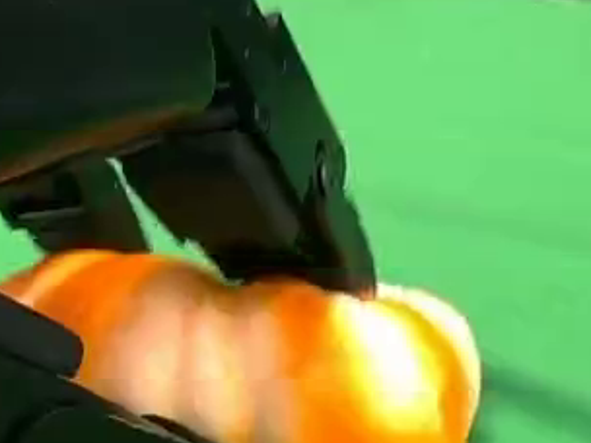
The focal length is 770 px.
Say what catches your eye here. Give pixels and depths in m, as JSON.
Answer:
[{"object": "roll", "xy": [277, 405], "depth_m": 0.135}]

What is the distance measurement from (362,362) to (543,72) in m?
0.24

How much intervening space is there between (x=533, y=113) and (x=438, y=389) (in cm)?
18.5

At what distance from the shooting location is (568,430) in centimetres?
17.2

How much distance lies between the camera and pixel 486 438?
6.79 inches

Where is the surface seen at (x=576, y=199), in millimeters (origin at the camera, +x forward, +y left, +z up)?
(249, -87, 6)

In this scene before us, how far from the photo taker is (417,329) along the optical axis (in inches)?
6.01

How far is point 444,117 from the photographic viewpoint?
12.32 inches

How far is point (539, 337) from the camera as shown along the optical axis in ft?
0.65

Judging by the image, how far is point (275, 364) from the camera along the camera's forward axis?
13.8 centimetres

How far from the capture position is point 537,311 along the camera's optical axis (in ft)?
0.67

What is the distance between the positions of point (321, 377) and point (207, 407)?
0.02m

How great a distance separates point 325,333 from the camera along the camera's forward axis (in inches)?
5.58

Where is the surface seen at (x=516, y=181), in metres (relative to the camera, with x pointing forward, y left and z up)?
(0.262, -0.072, 0.012)
